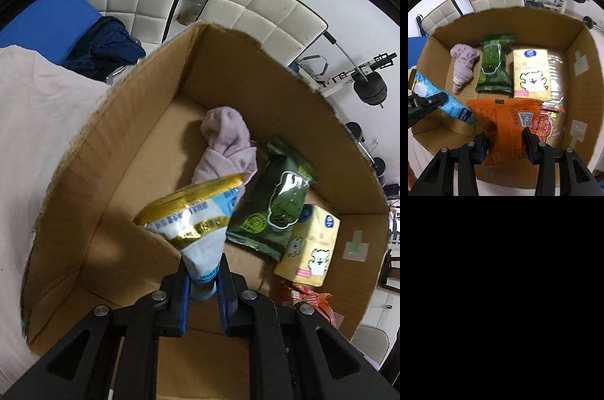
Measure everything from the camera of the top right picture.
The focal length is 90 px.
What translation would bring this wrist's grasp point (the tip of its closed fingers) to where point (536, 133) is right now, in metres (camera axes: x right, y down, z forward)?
(0.047, 0.017, 0.013)

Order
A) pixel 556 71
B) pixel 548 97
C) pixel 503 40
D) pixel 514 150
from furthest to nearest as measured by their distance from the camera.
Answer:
pixel 556 71 > pixel 503 40 > pixel 548 97 > pixel 514 150

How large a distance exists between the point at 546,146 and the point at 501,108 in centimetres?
5.4

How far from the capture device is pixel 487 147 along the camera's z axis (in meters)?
0.082

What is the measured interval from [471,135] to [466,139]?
1.8 cm

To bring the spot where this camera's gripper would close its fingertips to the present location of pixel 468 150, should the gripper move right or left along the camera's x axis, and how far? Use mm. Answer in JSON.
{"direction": "left", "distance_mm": 34}

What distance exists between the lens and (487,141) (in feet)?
0.276

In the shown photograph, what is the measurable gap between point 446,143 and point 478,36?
23.8 cm

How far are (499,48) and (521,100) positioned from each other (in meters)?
0.108

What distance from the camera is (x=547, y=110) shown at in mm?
143

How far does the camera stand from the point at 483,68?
16.1cm

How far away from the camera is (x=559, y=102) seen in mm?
168

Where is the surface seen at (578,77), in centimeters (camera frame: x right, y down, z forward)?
(13.2, -4.0, 12.8)

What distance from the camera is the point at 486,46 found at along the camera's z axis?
0.152m

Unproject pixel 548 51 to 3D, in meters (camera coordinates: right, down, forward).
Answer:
(0.096, -0.108, 0.177)

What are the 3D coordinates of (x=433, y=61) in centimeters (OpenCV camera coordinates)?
(-18.2, -9.5, 16.8)

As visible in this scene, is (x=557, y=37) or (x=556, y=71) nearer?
(x=557, y=37)

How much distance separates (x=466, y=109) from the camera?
15.5 cm

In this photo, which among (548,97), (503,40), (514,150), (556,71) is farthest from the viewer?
(556,71)

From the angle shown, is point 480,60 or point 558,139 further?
point 480,60

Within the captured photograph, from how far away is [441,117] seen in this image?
21.4 centimetres

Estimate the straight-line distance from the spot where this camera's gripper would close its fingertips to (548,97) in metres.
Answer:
0.075

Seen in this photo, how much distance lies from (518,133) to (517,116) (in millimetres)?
16

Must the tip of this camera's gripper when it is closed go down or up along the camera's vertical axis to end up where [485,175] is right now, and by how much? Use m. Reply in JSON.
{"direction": "down", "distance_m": 0.061}

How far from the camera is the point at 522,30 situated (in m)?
0.143

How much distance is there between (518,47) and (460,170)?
0.229 m
